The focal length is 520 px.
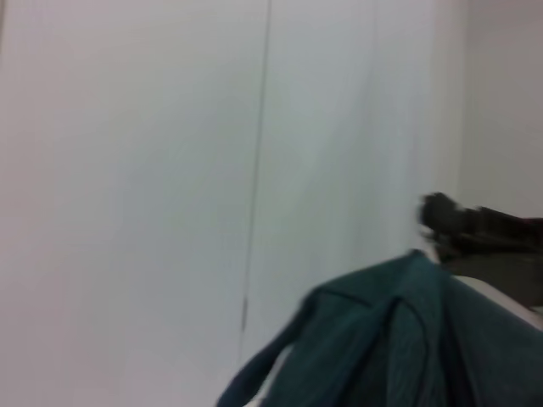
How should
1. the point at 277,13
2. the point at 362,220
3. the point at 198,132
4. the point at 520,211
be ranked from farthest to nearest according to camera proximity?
the point at 520,211 > the point at 362,220 > the point at 277,13 > the point at 198,132

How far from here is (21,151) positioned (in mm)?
446

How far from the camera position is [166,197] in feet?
1.92

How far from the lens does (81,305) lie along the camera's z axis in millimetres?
502

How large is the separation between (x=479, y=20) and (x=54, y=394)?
1617mm

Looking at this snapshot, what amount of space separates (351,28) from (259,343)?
0.58 meters

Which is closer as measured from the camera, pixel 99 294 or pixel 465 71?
pixel 99 294

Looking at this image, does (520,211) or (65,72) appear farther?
(520,211)

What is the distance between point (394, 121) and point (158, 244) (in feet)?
2.39

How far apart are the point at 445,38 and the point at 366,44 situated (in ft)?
1.75

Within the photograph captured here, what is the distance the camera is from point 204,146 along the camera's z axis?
24.92 inches

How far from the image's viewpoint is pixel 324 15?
861mm

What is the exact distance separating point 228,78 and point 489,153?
117.4 centimetres

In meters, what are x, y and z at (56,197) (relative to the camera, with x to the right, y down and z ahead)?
(-0.191, -0.007, 0.475)

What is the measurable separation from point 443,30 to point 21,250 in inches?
50.14

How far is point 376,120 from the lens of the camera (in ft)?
3.46

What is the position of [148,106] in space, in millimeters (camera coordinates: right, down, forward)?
(-127, -107, 556)

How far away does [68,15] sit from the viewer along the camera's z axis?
0.47 metres

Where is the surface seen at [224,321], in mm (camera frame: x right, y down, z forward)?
(-55, 153, 681)

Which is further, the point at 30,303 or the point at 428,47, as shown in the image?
the point at 428,47

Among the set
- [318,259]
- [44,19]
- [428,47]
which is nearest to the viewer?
[44,19]

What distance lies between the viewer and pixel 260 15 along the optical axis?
28.14 inches

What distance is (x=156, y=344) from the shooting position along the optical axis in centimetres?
58.4
